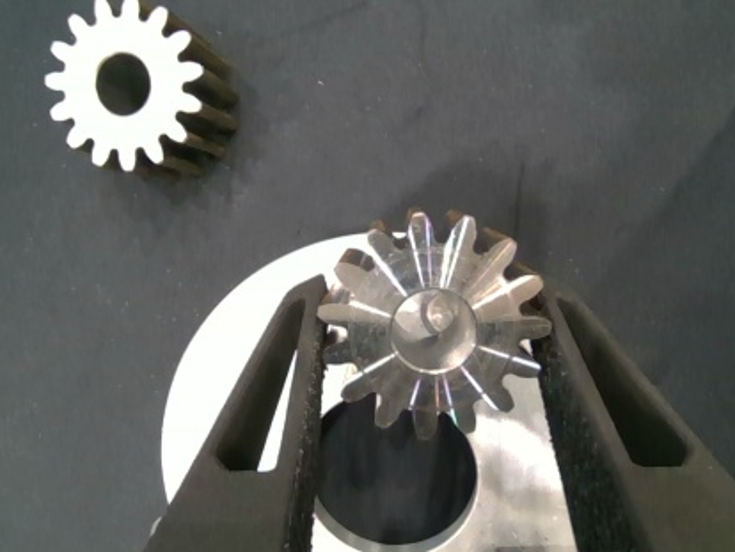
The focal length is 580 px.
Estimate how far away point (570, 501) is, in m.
0.10
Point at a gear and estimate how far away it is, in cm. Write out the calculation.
Pixel: (425, 300)
Edge pixels: (354, 363), (535, 277)
Size in the image = sqrt((535 - 354)^2 + (363 - 277)^2) = 200 px
Actual size ≈ 3.7 cm
Depth = focal length * actual size / size in the image = 580 * 3.7 / 200 = 10.7 cm
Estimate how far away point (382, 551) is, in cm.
17.0
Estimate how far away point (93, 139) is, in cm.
14.5
